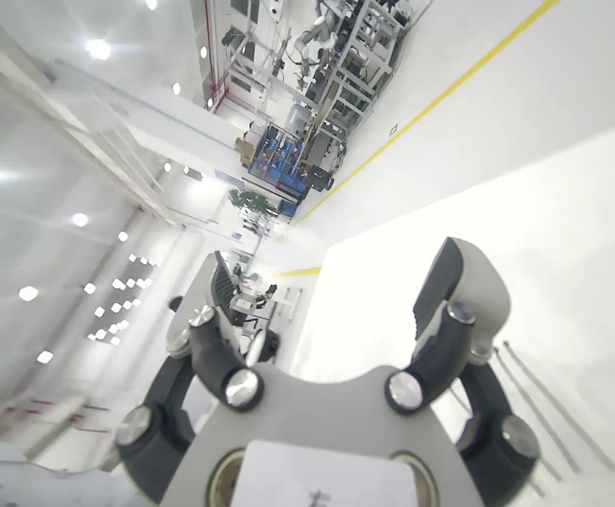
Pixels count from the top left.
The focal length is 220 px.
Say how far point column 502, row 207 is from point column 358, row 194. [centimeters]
239.4 centimeters

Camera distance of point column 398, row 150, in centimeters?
219.6 centimeters

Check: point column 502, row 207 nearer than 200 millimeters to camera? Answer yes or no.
no

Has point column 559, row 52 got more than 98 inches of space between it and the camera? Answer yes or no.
no

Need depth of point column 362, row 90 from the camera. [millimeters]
3601 millimeters

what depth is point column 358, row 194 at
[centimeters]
265.9 centimeters

